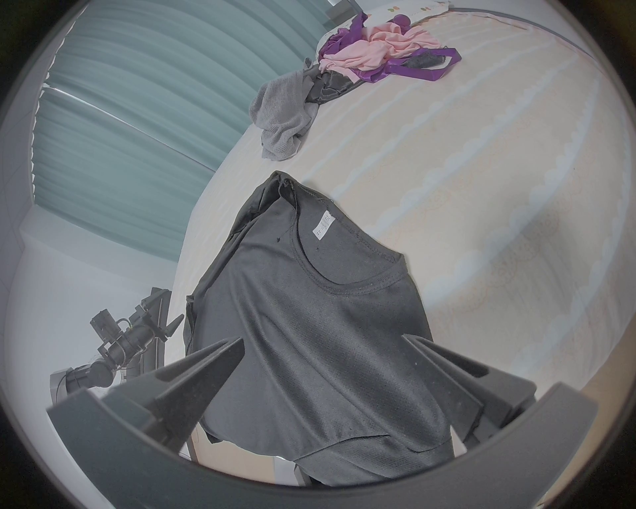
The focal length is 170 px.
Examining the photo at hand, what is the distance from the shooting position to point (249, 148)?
0.613 meters

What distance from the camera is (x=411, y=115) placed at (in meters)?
0.164

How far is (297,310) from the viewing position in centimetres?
18.2

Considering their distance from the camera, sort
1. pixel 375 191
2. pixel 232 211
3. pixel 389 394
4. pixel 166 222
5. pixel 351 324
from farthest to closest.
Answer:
pixel 166 222 → pixel 232 211 → pixel 375 191 → pixel 351 324 → pixel 389 394

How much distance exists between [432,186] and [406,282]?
0.090m

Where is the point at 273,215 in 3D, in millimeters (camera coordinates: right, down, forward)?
(-71, -61, 266)

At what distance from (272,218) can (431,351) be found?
0.257 metres

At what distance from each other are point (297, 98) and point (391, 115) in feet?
0.793

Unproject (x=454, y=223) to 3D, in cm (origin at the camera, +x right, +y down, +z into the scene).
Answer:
(10.7, -2.4, 11.2)

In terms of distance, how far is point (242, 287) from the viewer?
0.889ft

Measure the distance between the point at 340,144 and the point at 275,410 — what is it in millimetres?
370

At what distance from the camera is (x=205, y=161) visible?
128.4 centimetres

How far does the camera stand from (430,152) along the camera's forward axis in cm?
13.9

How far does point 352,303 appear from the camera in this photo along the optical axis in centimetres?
14.7

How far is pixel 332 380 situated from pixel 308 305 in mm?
76

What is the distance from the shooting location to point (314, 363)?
146 millimetres

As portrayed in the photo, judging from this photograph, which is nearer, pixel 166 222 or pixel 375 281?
pixel 375 281

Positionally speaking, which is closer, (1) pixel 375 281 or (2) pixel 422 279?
(2) pixel 422 279

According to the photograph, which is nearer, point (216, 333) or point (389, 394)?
point (389, 394)

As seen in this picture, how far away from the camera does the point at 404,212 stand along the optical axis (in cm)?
14.2

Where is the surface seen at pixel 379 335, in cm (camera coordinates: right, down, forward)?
(4.8, 6.3, 12.3)

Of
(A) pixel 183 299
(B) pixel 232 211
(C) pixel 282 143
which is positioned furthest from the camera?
(A) pixel 183 299

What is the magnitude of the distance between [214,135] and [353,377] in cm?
175.6
